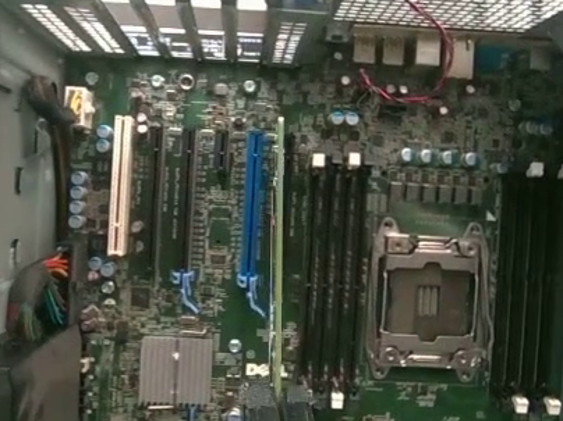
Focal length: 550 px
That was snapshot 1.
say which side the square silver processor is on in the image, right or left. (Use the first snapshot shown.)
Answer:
left
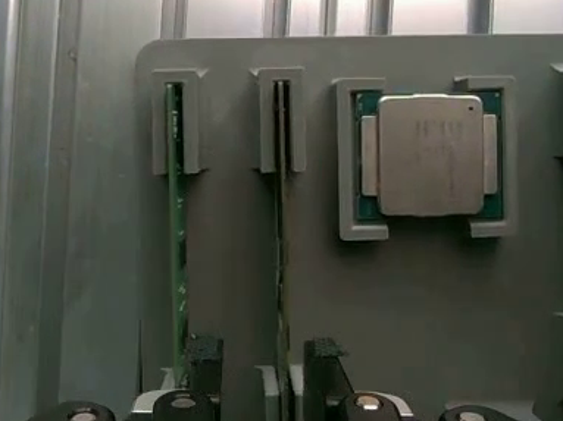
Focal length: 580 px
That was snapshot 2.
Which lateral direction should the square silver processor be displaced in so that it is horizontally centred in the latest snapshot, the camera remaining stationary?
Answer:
left
